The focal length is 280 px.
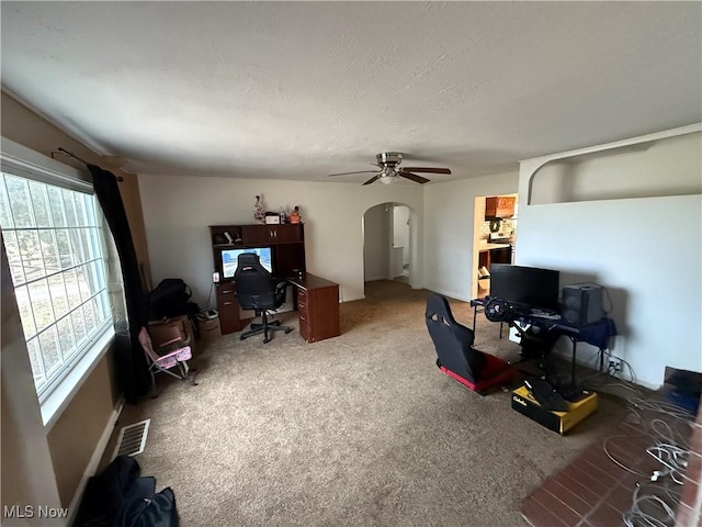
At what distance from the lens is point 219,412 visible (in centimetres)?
256

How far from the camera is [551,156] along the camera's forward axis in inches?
127

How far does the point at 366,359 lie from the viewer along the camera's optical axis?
3436 millimetres

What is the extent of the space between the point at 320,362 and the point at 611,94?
3348 mm

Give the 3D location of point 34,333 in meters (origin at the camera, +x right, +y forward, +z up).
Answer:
(-1.90, 1.71, -0.42)

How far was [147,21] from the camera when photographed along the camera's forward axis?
979mm

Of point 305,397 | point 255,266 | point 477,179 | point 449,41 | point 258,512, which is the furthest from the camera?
point 477,179

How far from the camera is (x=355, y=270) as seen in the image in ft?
19.0

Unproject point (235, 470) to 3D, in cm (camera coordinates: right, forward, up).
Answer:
(-79, 195, -142)

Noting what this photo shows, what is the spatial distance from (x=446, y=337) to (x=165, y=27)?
8.81 ft

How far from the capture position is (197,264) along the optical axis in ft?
14.9

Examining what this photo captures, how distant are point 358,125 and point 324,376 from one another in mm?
2480

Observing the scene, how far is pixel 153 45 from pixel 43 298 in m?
1.77

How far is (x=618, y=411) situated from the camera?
243 cm

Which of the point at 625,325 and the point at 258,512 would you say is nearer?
the point at 258,512

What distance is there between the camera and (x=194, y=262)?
178 inches

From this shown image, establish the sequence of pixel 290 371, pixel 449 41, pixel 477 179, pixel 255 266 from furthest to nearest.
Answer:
pixel 477 179, pixel 255 266, pixel 290 371, pixel 449 41

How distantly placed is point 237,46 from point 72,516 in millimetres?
2646

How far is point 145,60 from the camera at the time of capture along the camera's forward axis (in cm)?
123

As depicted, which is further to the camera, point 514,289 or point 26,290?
point 514,289

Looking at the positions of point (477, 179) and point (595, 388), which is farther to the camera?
point (477, 179)

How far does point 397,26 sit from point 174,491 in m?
2.75

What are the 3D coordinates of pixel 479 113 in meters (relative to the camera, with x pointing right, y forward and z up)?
(0.88, 1.93, 1.02)
